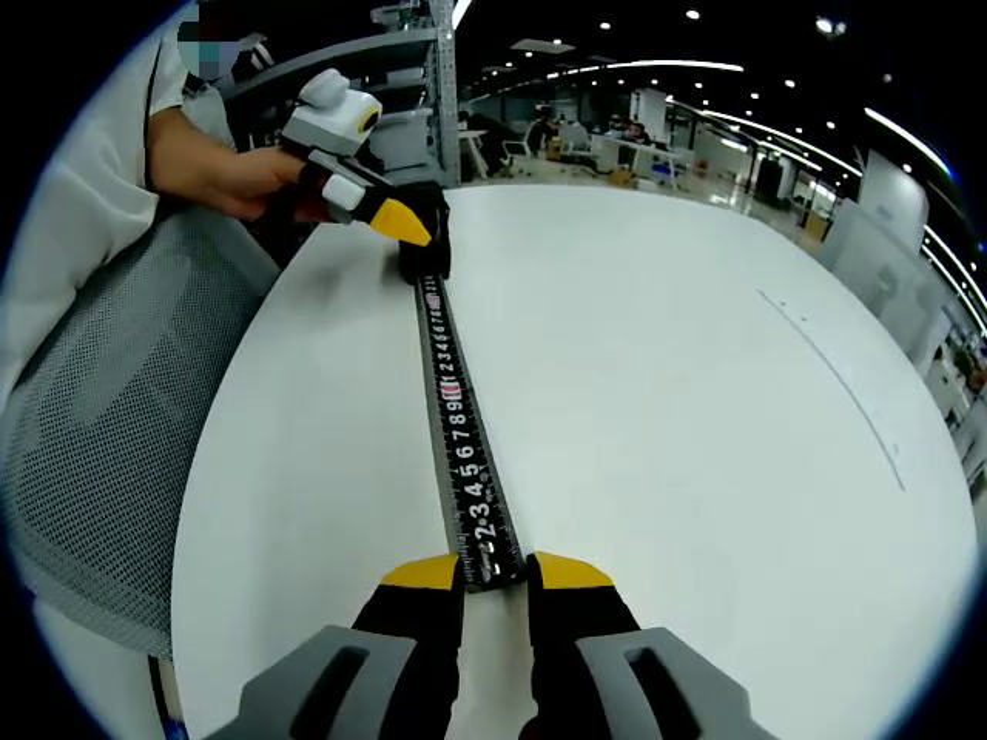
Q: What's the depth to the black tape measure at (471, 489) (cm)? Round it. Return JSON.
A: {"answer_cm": 14}
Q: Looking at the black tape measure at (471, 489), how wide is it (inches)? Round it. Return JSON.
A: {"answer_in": 1}
